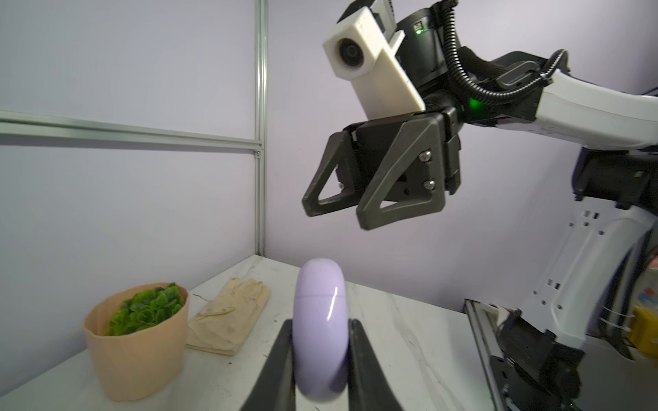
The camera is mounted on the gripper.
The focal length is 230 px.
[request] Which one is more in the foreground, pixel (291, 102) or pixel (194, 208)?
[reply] Pixel (194, 208).
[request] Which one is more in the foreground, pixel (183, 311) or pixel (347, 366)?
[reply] Pixel (347, 366).
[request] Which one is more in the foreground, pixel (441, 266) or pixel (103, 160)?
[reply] Pixel (103, 160).
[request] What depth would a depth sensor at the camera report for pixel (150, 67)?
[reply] 50.4 cm.
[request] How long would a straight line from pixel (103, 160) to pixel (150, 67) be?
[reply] 21.2 cm.
